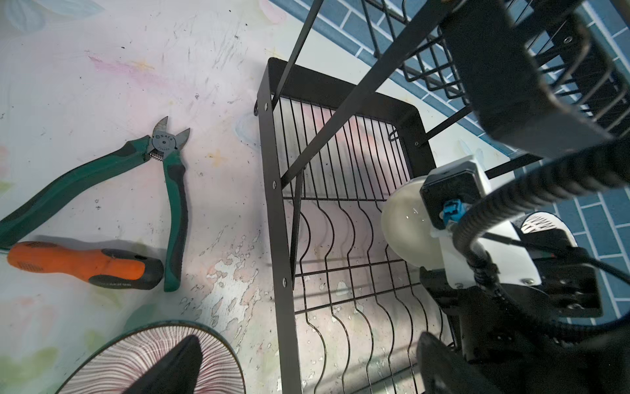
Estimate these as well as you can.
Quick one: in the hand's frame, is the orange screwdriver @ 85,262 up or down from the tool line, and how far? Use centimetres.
down: 2.4 cm
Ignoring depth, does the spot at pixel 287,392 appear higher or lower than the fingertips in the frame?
lower
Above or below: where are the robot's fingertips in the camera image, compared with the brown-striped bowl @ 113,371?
above
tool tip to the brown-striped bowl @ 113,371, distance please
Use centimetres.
around 16.0 cm
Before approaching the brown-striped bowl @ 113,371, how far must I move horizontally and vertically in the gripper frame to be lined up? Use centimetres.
left: 13.7 cm and down: 7.6 cm
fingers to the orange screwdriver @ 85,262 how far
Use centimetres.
around 19.8 cm
